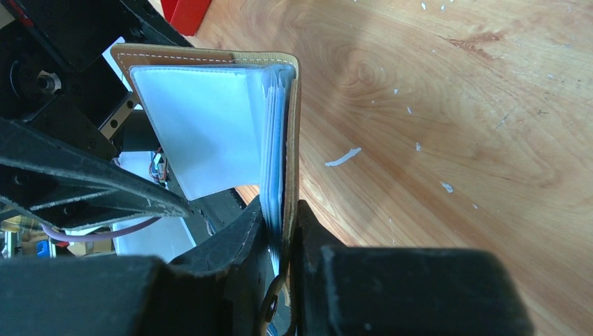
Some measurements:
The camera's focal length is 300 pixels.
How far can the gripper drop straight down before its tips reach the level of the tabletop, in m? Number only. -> 0.068
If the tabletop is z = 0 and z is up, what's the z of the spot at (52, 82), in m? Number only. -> 0.151
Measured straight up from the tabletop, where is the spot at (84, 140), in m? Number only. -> 0.138
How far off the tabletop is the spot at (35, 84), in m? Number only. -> 0.158
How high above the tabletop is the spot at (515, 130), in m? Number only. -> 0.000
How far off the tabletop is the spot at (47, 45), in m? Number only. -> 0.152
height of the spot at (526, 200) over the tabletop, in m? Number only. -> 0.000
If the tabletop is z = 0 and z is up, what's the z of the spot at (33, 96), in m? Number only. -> 0.160
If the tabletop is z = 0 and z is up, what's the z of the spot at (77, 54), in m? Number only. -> 0.139
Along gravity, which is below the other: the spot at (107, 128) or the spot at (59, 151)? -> spot at (107, 128)
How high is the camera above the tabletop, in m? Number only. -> 0.160
